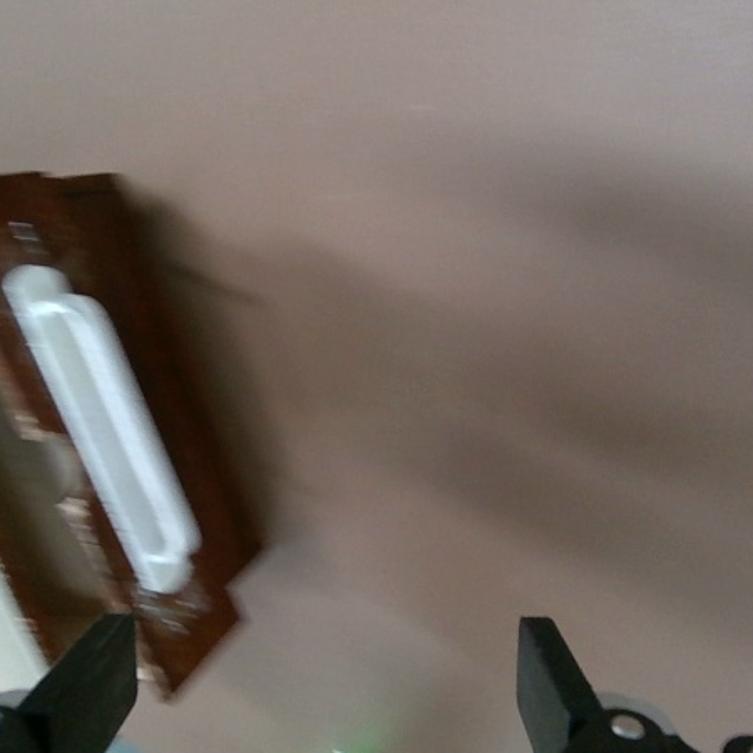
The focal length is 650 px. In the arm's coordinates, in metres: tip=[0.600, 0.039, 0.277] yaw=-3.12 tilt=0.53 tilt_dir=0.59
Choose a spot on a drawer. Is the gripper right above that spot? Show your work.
Drawer: pixel (173, 529)
Going straight down, the gripper lands at: (551, 290)
Gap right in the image ≈ -0.211 m
Gap up in the image ≈ -0.159 m
Image right, in the arm's axes = (cos(yaw), sin(yaw)) = (cos(-3.12), sin(-3.12)) = (-1.000, -0.022)
Image up, in the arm's axes = (-sin(yaw), cos(yaw)) = (0.022, -1.000)
Move = gap right · image right + gap up · image up = -0.211 · (-1.000, -0.022) + (-0.159) · (0.022, -1.000) = (0.208, 0.164) m
New position = tip + move = (0.600, 0.039) + (0.208, 0.164) = (0.808, 0.203) m
Length of the move = √(0.208² + 0.164²) = 0.265 m
Lined up (within 0.02 m)? 0.265 ≥ 0.02, so no
